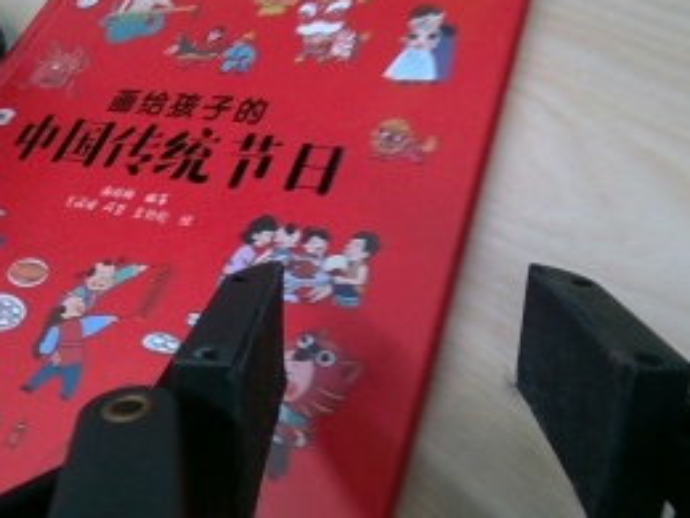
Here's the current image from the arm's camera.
Along the viewing direction, how far away is the book at (184,184)? In cm, please. A rough figure will do.
Looks like 16 cm.
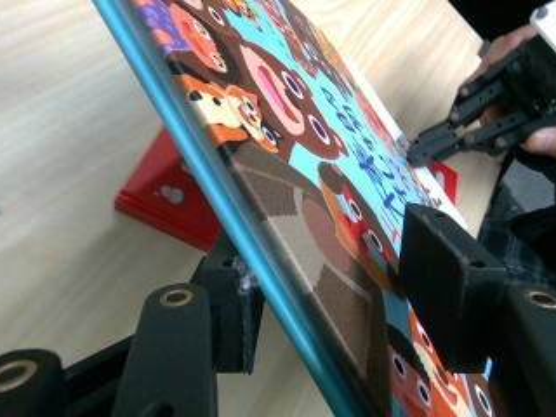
Along the viewing direction, how far away is the spot at pixel (47,73)? In cm, please. A rough figure will do.
Looks like 23 cm.
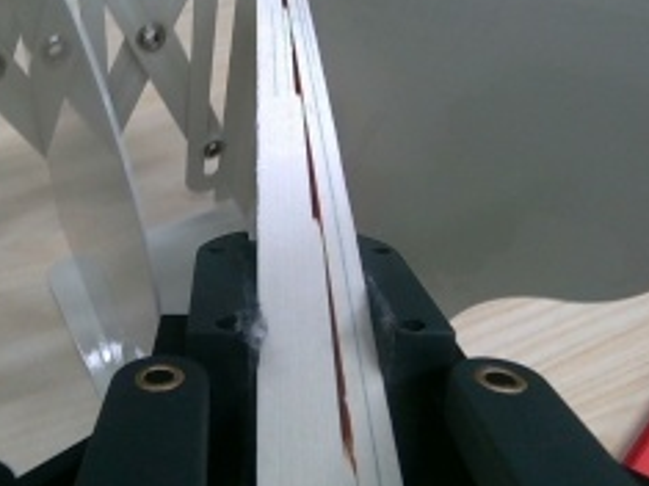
Along the viewing direction, how far away is the spot at pixel (219,399)? In cm, please. A rough figure will do.
Looks like 8 cm.
